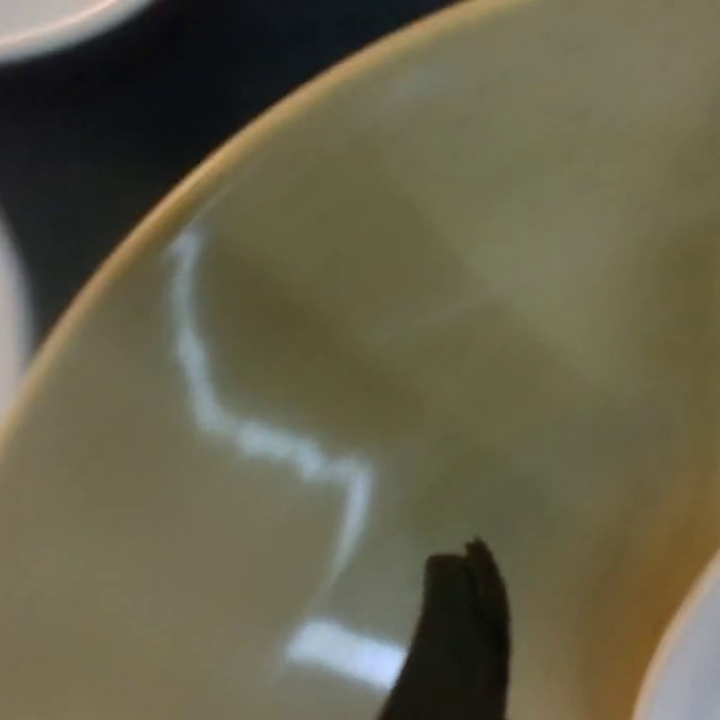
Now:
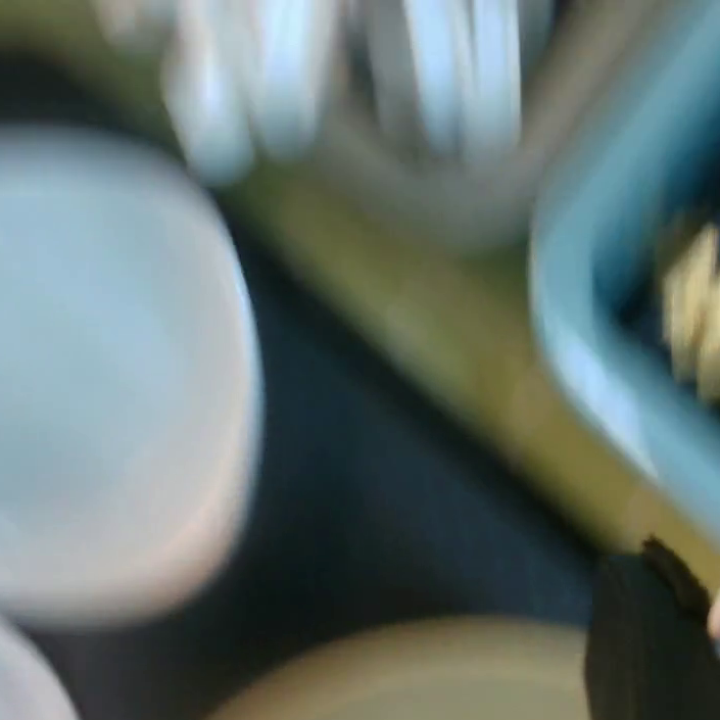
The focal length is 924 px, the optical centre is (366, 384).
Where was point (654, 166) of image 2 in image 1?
out of view
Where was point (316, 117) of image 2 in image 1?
out of view
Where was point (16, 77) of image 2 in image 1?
out of view
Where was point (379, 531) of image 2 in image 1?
out of view
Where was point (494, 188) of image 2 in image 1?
out of view
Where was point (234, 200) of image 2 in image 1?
out of view
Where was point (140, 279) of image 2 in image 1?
out of view
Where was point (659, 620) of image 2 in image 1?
on the gripper
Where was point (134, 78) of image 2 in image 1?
out of view
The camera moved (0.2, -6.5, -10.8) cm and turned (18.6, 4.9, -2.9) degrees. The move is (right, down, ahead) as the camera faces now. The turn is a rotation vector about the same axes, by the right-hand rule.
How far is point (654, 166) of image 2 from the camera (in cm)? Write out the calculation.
Match in image 1: out of view, so can't triangulate
Estimated depth ≈ 22.7 cm
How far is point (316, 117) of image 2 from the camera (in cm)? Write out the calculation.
Match in image 1: out of view, so can't triangulate
Estimated depth ≈ 22.6 cm
